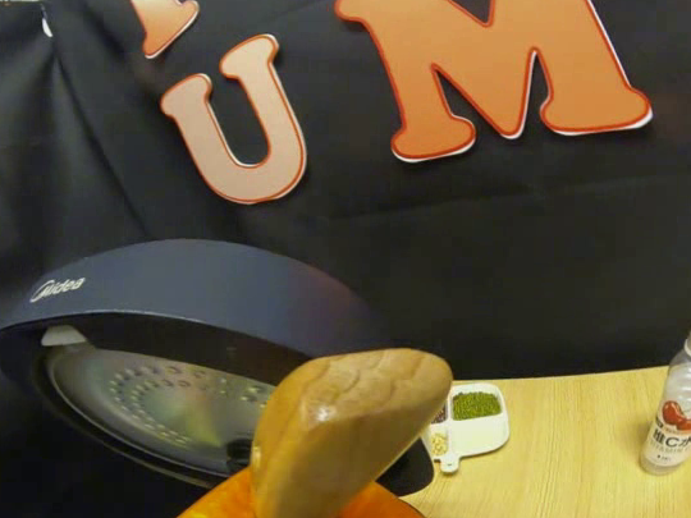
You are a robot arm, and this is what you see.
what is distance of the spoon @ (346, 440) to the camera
0.075 m from the camera.
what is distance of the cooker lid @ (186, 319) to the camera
0.096 m from the camera.
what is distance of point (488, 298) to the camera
0.603 m from the camera.
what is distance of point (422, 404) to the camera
0.080 m from the camera.
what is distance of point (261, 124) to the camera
0.629 m from the camera.
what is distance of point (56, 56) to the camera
0.714 m from the camera.
